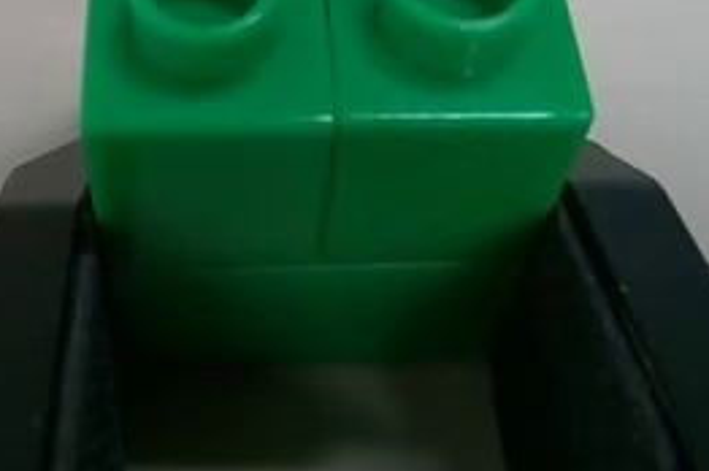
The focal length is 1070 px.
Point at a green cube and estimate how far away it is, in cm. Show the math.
Pixel: (461, 101)
Edge pixels: (332, 14), (564, 7)
Apparent size = sqrt((564 - 332)^2 + (14 - 7)^2) = 232 px
Actual size: about 1.6 cm
Depth = focal length * actual size / apparent size = 1070 * 1.6 / 232 = 7.4 cm
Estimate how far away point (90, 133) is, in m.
0.069
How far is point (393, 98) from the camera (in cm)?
6.9
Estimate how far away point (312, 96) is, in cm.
7.0
